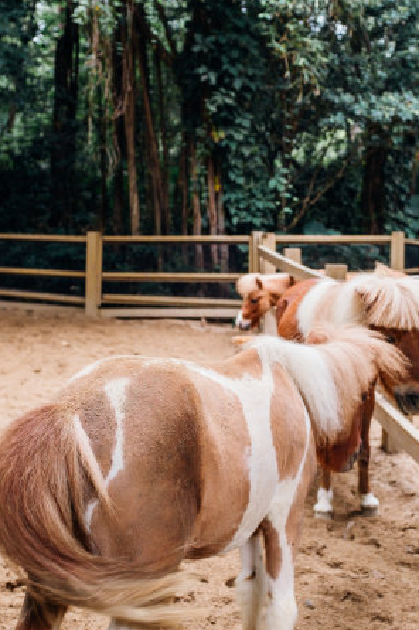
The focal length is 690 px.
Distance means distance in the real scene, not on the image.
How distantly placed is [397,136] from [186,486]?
10.8 meters

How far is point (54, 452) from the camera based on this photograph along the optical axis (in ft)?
4.62

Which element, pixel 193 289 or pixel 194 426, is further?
pixel 193 289

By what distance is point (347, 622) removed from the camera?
2.57 metres

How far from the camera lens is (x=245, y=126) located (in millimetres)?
10188

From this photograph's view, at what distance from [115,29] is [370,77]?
4000 mm

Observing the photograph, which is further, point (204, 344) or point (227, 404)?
point (204, 344)

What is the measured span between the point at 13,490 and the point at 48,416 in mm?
175

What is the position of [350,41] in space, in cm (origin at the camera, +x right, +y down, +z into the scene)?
(226, -439, 1082)

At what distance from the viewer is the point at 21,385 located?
19.6ft

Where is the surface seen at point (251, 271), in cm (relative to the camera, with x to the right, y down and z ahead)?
(56, -59, 920)

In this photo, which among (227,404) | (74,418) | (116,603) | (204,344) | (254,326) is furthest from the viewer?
(204,344)

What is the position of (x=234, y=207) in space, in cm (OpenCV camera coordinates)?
(38, -166, 1053)

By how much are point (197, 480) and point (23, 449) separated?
0.42m

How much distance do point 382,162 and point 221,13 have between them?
160 inches

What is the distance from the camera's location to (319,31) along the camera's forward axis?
10520 mm

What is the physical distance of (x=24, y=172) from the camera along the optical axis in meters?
12.9

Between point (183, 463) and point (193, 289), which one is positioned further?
point (193, 289)

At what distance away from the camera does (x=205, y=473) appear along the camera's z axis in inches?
64.1

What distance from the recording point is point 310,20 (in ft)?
33.5

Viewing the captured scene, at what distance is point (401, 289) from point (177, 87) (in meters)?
8.81

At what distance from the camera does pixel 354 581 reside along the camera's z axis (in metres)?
2.88

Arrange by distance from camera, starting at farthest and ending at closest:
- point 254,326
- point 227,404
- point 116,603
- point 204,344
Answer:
point 204,344, point 254,326, point 227,404, point 116,603
